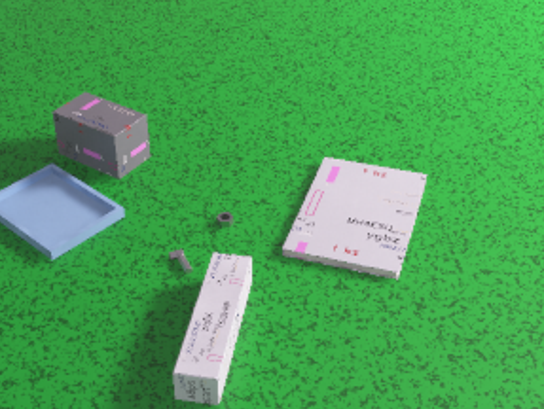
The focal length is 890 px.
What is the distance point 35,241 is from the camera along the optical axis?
1.117 metres

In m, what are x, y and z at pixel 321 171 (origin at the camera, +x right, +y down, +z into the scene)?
(0.068, -0.046, 1.241)

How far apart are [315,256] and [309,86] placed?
432 millimetres

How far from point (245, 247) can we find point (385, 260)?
174mm

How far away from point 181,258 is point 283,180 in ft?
0.711

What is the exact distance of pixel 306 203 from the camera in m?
1.183

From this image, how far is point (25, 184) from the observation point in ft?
4.004

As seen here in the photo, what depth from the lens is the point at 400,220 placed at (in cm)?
115.5

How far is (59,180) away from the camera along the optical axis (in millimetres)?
1236

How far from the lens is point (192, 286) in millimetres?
1070

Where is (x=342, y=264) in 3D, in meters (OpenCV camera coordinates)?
(0.084, 0.072, 1.099)

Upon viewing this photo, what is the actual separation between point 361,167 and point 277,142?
14.0cm

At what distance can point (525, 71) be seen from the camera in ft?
4.889

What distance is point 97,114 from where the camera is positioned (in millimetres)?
1244

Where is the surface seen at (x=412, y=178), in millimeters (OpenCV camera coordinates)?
(190, -35, 1228)

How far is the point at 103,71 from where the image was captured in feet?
4.907

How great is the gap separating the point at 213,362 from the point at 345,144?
49.4 cm
